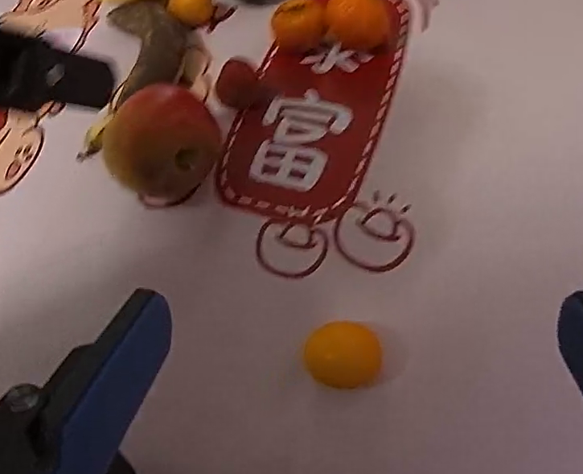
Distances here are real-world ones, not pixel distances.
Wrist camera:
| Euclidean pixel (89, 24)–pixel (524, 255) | 40 centimetres |
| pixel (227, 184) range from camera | 29 centimetres |
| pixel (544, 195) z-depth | 25 centimetres |
